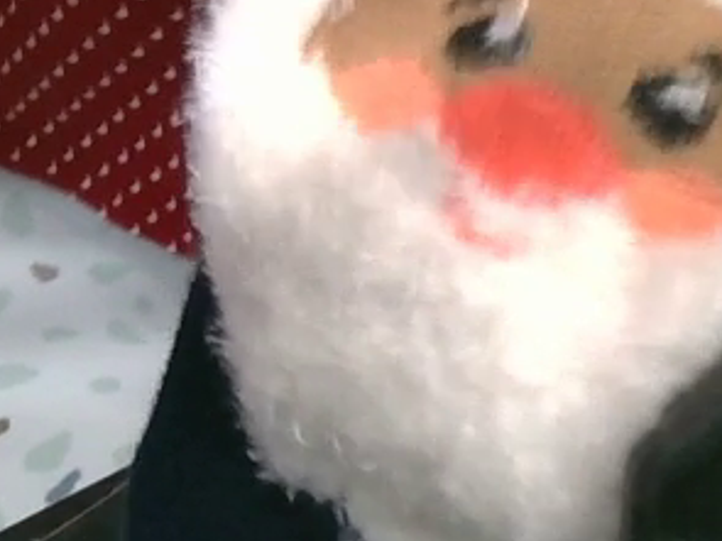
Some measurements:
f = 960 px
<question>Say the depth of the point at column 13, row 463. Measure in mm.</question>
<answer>382 millimeters</answer>
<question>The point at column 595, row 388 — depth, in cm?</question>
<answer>6.4 centimeters</answer>
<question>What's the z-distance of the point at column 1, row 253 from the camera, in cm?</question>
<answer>42.3 centimeters</answer>
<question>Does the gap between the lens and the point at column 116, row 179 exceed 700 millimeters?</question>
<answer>no</answer>
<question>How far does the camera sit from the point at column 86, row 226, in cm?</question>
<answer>43.8 centimeters</answer>
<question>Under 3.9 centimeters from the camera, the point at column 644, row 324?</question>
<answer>no</answer>
